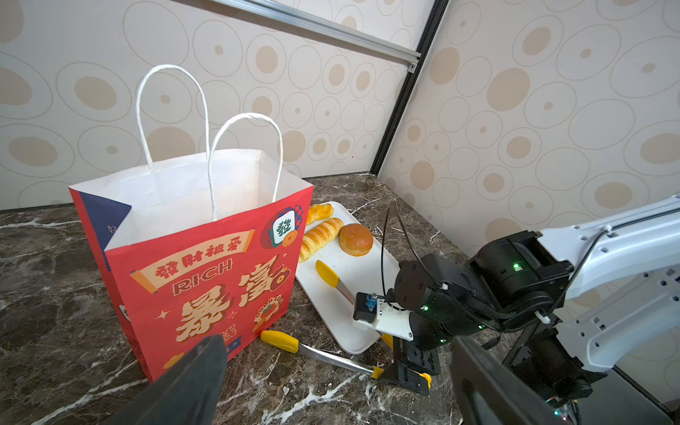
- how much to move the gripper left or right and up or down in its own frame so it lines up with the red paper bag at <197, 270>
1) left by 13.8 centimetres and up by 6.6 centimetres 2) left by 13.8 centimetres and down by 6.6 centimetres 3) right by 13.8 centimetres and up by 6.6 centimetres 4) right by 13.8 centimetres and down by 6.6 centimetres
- 2
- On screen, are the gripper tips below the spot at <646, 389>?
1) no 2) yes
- 1
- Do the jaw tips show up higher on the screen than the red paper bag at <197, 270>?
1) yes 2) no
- 2
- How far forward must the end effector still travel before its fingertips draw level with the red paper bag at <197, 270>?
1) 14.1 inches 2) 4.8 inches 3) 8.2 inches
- 2
